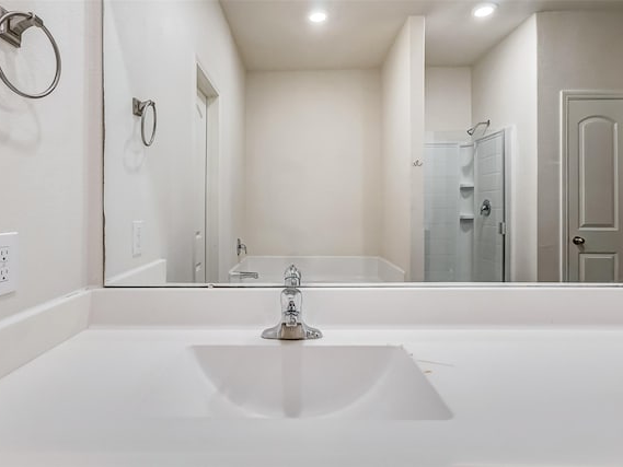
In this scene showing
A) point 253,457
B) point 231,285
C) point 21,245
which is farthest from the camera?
point 231,285

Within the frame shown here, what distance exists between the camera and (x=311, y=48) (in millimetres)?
1143

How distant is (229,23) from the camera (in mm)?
1133

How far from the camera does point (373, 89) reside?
115 centimetres

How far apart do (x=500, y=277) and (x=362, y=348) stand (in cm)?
46

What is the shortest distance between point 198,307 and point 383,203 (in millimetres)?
568

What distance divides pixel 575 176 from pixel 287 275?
789mm

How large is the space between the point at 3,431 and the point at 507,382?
74 cm

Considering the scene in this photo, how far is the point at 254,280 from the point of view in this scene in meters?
1.11

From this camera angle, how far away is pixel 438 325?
104 centimetres

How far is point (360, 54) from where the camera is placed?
114cm

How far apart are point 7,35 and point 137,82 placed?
0.46 meters

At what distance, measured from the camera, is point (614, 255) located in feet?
3.59

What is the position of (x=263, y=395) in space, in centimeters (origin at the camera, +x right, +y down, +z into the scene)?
(-10, 34, 87)

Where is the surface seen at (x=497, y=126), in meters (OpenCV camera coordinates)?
(0.48, -0.28, 1.08)

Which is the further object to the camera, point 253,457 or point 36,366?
point 36,366

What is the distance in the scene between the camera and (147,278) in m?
1.07

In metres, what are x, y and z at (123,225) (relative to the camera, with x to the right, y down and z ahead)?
(-0.50, -0.02, 1.06)

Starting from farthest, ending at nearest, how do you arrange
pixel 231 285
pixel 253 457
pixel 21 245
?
pixel 231 285 > pixel 21 245 > pixel 253 457

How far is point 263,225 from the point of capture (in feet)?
3.78

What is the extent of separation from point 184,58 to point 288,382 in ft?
3.02

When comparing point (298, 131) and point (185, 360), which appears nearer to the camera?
point (185, 360)

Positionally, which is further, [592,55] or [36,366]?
[592,55]
